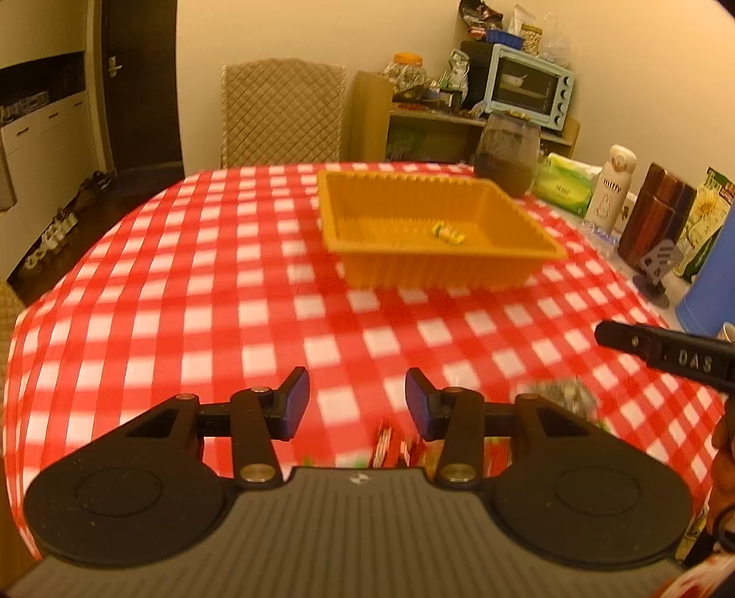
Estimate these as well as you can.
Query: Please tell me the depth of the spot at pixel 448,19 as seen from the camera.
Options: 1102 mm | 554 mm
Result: 1102 mm
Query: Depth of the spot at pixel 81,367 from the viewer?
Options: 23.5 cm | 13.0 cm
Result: 23.5 cm
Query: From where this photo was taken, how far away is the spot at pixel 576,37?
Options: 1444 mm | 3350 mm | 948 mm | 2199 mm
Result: 948 mm
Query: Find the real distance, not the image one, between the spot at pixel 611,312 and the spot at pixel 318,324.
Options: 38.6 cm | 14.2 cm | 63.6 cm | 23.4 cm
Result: 38.6 cm
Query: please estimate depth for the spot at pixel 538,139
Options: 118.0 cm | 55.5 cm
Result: 55.5 cm
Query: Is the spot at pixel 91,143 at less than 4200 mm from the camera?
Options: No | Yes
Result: Yes
